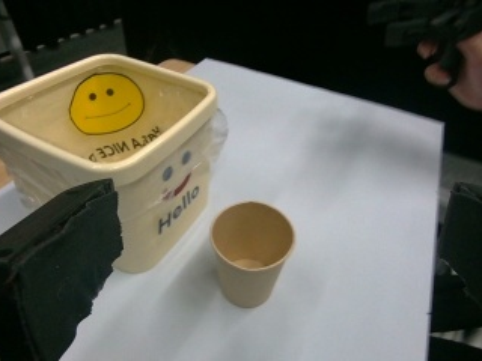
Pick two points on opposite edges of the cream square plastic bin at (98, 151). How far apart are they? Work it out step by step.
Real size ≈ 21.1 cm
Edges: (27, 82), (204, 205)
Size in the image = √((204 − 27)² + (205 − 82)²) = 216 px
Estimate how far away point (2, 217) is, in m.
0.371
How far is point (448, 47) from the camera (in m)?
0.402
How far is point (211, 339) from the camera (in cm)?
28.9
